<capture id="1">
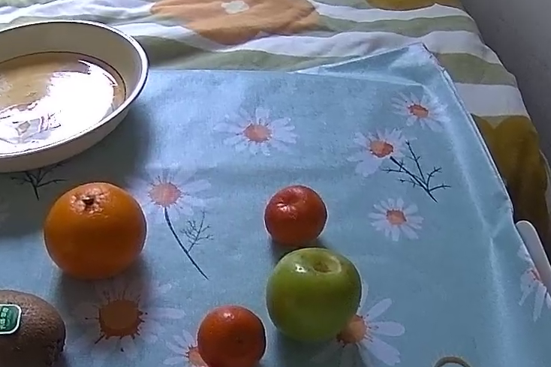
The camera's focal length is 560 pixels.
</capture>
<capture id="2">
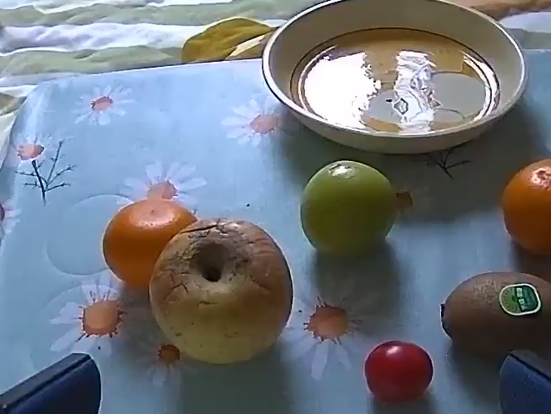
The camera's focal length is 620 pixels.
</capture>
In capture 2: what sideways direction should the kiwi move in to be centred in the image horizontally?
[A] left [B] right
A
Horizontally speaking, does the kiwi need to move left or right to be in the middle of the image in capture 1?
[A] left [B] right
B
